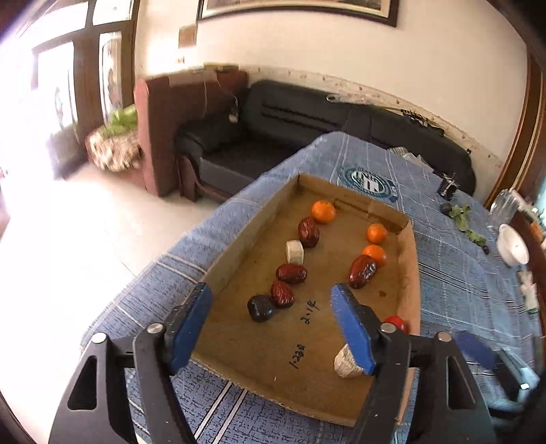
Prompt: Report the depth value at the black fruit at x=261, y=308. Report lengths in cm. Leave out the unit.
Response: 17.6

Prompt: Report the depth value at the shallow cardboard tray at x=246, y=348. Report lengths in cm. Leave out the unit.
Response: 16.2

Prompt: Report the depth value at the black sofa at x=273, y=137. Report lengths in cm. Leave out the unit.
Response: 141.3

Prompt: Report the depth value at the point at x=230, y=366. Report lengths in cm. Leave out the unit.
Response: 14.8

